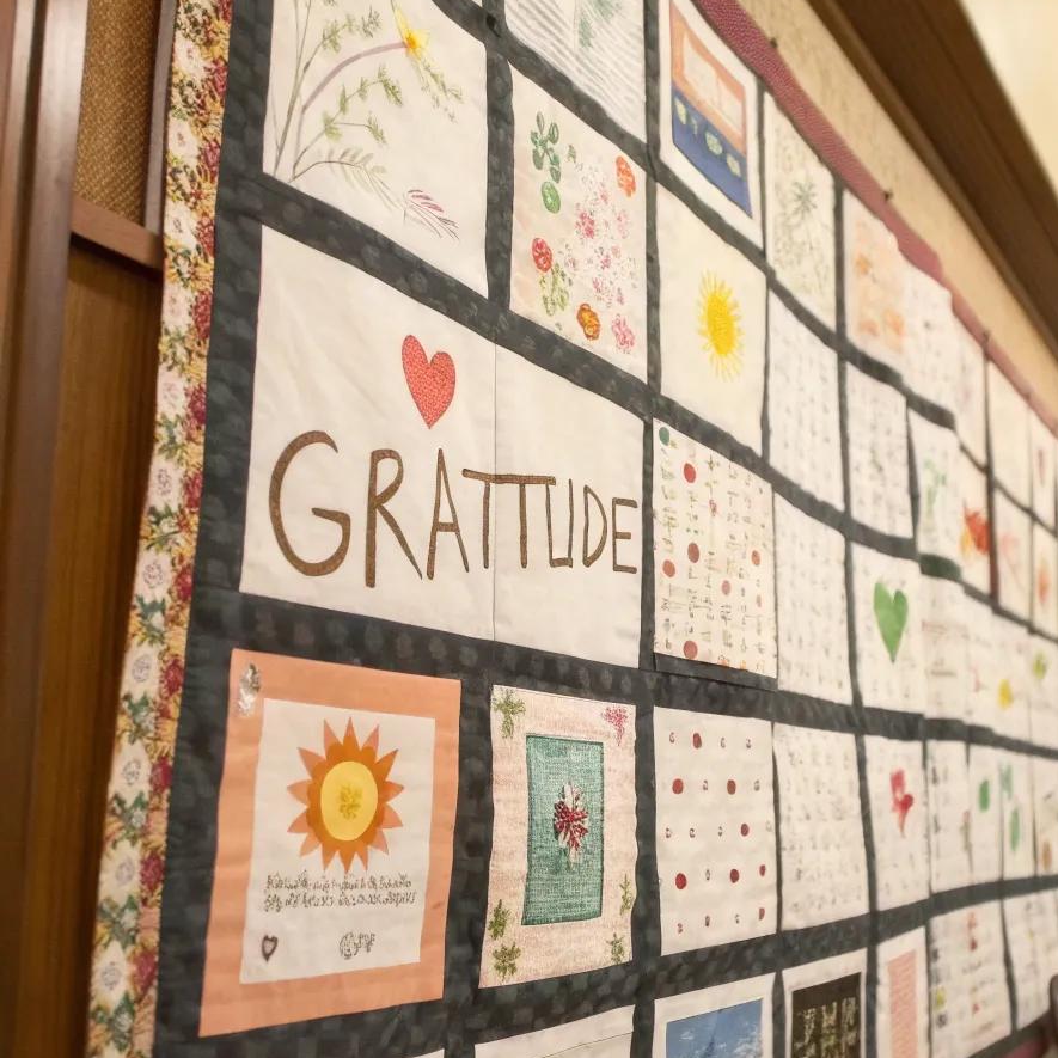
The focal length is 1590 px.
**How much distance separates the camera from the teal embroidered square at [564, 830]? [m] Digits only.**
1.21

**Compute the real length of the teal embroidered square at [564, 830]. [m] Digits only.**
0.14

